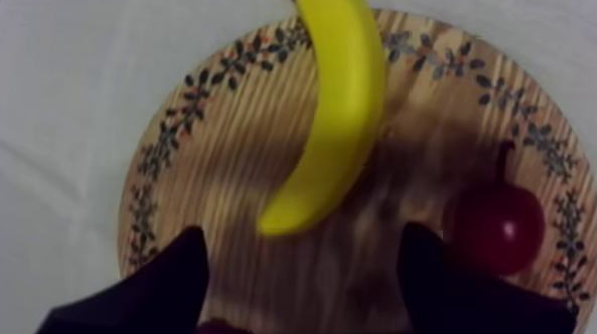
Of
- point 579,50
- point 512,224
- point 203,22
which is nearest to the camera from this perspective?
point 512,224

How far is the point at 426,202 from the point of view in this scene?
22.3 centimetres

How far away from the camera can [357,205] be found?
234 mm

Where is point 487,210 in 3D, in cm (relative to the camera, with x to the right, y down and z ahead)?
(9.4, 2.2, 17.7)

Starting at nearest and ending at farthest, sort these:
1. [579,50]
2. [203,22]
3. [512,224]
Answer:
[512,224] < [579,50] < [203,22]

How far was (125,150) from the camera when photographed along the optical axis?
0.268 m

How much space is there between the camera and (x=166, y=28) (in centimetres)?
25.7

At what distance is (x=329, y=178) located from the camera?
20.1 centimetres

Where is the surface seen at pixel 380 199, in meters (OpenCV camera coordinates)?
(0.049, 0.020, 0.230)

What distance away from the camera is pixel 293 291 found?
0.802ft

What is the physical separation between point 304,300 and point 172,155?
128 mm

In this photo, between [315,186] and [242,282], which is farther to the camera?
[242,282]

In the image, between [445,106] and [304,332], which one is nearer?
[445,106]

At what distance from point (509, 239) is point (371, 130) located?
0.092m

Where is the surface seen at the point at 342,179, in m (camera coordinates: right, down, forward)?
(0.023, 0.007, 0.202)

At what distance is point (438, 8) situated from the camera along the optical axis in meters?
0.215

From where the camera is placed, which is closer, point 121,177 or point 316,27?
point 316,27

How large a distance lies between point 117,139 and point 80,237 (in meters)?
0.094

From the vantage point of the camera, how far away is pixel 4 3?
11.60 inches

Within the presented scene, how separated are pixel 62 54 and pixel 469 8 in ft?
1.036

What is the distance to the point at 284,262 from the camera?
24.5 centimetres

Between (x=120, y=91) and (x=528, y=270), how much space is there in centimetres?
30.9

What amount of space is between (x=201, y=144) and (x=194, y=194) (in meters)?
0.034
